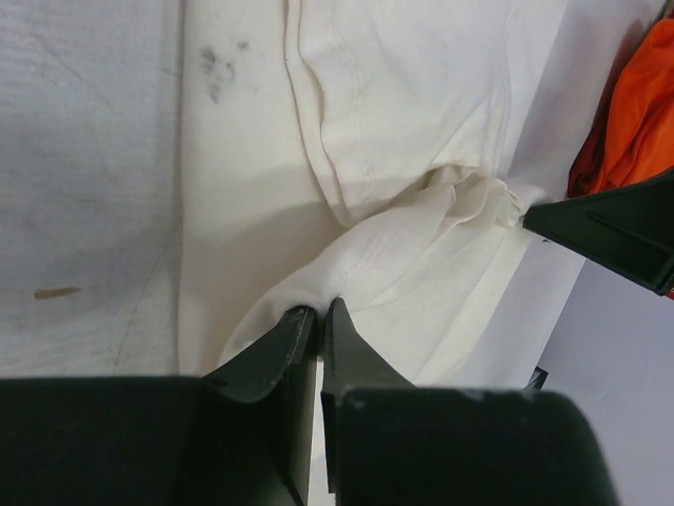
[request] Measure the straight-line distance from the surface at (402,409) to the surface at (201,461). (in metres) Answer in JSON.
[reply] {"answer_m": 0.018}
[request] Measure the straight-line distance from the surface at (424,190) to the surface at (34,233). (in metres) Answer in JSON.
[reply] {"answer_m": 0.171}
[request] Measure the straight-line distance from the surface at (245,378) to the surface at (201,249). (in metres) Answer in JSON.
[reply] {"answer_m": 0.097}
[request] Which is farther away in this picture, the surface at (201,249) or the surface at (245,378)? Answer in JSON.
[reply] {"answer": "surface at (201,249)"}
